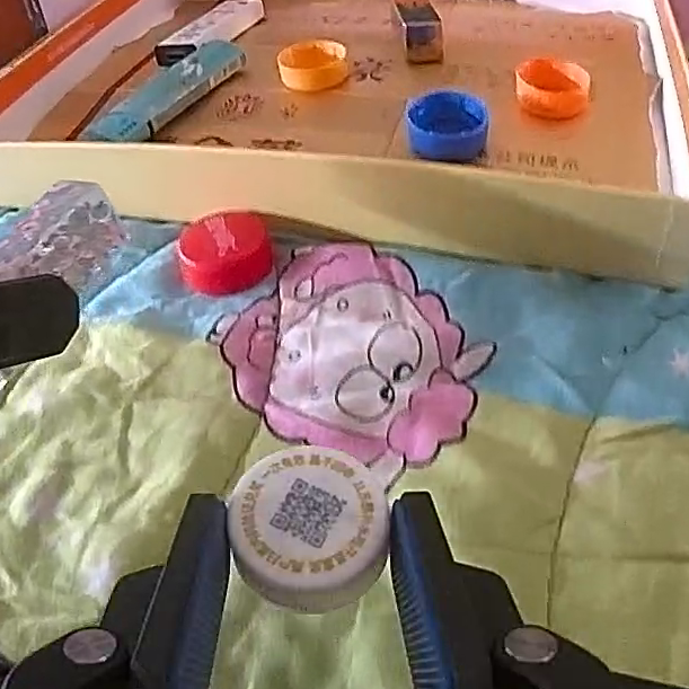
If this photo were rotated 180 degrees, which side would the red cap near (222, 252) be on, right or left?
right
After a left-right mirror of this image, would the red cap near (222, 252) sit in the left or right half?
right
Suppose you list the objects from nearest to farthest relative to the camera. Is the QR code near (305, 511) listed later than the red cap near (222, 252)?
no
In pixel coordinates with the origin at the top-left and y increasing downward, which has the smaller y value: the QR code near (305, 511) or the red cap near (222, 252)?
the red cap
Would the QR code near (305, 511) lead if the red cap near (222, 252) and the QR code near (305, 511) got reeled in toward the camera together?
yes
